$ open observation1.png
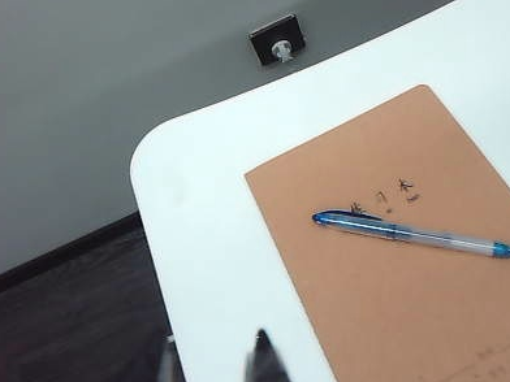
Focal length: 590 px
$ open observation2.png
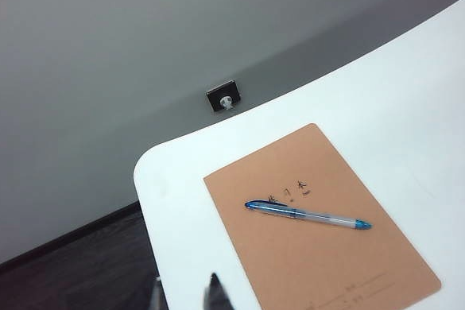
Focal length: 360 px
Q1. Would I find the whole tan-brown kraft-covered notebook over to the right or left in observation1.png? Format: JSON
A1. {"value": "right"}

